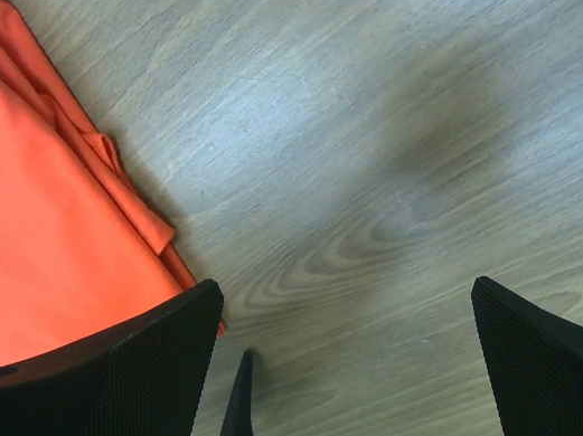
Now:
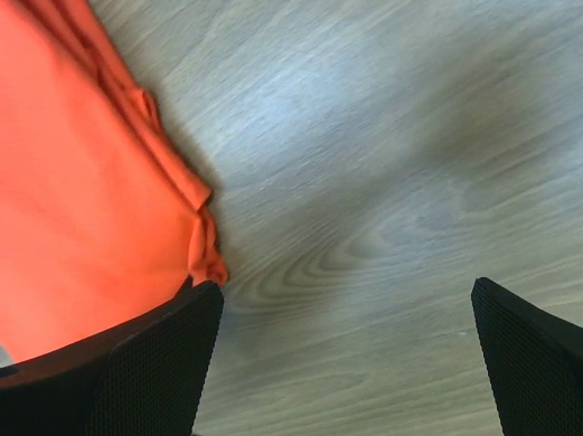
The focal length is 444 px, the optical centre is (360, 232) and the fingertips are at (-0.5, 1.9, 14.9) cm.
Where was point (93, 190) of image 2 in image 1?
[50, 232]
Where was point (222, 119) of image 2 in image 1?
[170, 147]
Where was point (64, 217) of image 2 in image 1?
[21, 262]
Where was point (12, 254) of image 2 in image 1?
out of view
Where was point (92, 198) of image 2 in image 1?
[49, 240]
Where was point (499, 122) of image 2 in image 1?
[439, 135]
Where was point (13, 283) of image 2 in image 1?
out of view
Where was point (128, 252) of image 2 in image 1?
[89, 292]
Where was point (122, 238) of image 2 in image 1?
[82, 278]
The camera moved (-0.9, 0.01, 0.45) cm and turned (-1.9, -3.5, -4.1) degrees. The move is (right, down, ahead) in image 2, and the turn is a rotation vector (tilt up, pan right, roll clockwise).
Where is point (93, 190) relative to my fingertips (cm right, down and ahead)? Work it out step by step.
In image 1: (50, 232)
Lens distortion: too large to triangulate
Depth by eye: about 23.4 cm
Right of the camera = (x - centre x) * depth / focal length = (93 - 360) * 23.4 / 444 = -14.1 cm
Down from the camera = (y - centre y) * depth / focal length = (190 - 232) * 23.4 / 444 = -2.2 cm
Offset = (right, down, depth) - fingertips = (-14.1, -2.2, 23.4) - (-0.5, 1.9, 14.9) = (-13.6, -4.1, 8.5) cm
If I closed now, would that point be between the fingertips? no
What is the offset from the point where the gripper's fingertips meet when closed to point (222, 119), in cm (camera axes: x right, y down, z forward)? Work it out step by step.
In image 1: (170, 147)
Lens distortion: small
Without the rotation = (170, 147) rotated by (1.9, 3.5, 4.1) degrees = (207, 122)
Shift in x = 207 - 222 = -15 px
Pixels from centre = 207 - 360 = -153 px
Depth = (focal length * move right - pixels from centre * move ahead) / shift = (444 * (-0.9) - (-153) * 0.45) / (-15) = (-399.6 - (-68.85)) / (-15) = -330.75 / (-15) = 22.1 cm
Right of the camera = (x - centre x) * depth / focal length = (222 - 360) * 22.1 / 444 = -6.9 cm
Down from the camera = (y - centre y) * depth / focal length = (119 - 232) * 22.1 / 444 = -5.6 cm
Offset = (right, down, depth) - fingertips = (-6.9, -5.6, 22.1) - (-0.5, 1.9, 14.9) = (-6.4, -7.5, 7.2) cm
If I closed now, would that point be between the fingertips? no
